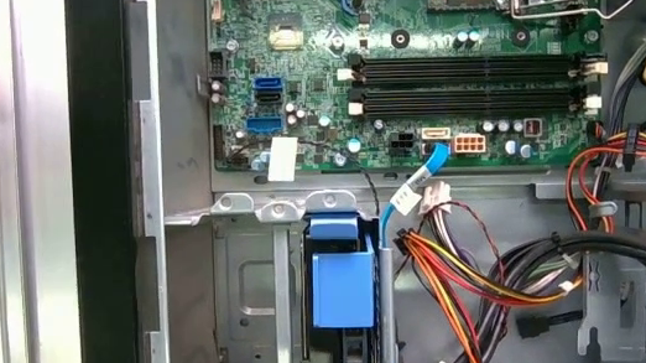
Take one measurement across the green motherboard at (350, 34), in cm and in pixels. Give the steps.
Actual size ≈ 24.1 cm
Edges: (209, 34), (600, 34)
Size in the image = 600 - 209 = 391 px
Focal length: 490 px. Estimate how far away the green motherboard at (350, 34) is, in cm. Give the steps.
Distance from the camera = focal length * actual size / size in the image = 490 * 24.1 / 391 = 30.2 cm
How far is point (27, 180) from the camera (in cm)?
32.9
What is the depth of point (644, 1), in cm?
28.0
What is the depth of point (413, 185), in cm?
25.6
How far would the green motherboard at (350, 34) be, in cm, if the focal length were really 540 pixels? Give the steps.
Distance from the camera = focal length * actual size / size in the image = 540 * 24.1 / 391 = 33.3 cm
